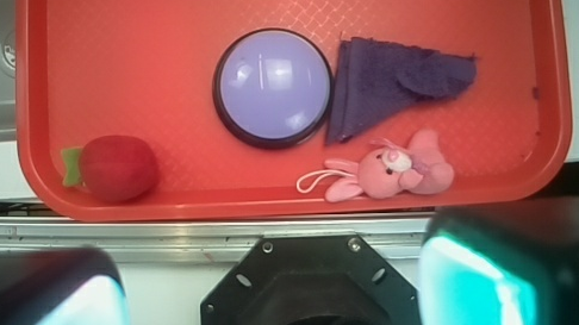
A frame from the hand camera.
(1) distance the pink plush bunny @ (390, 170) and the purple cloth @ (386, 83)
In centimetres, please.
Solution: 6
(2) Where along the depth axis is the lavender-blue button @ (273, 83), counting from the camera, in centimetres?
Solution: 26
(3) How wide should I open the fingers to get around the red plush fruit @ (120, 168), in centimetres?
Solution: 4
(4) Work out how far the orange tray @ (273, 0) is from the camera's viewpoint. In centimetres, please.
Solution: 29
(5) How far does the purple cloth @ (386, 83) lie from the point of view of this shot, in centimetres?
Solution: 28
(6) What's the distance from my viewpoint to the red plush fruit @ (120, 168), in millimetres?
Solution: 243
